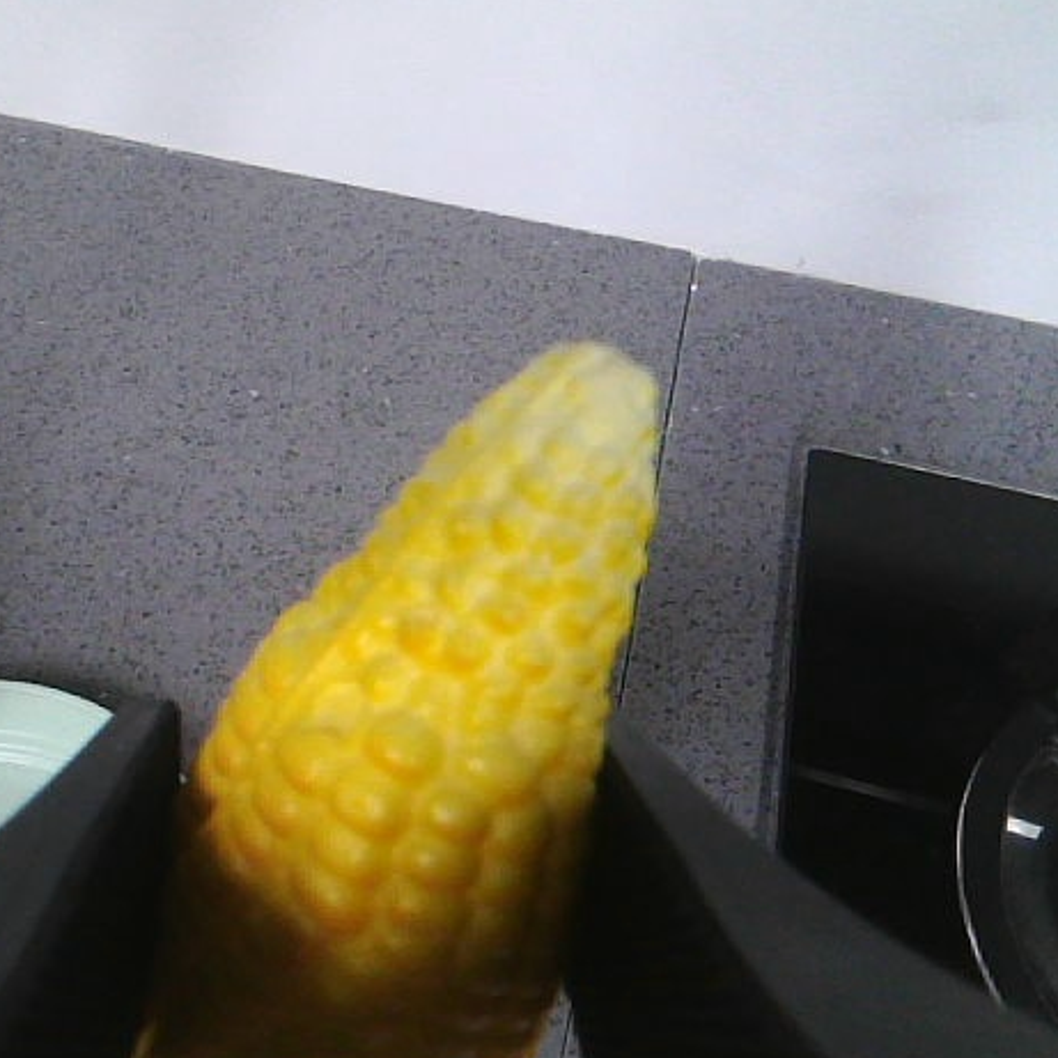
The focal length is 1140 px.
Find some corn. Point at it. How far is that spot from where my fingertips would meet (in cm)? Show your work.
Where the fingertips would meet: at (372, 787), depth: about 12.0 cm
Corn: at (391, 788), depth: about 9.6 cm
Ahead = object depth - fingertip depth = 9.6 - 12.0 = -2.4 cm
Right of the fingertips: about 0.2 cm
Down from the fingertips: about -0.6 cm
Distance = sqrt(ahead^2 + right^2 + down^2) = sqrt((-2.4)^2 + 0.2^2 + (-0.6)^2) = 2.5 cm
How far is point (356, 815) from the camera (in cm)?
9.5
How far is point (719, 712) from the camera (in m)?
0.43
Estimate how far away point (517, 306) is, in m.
0.54
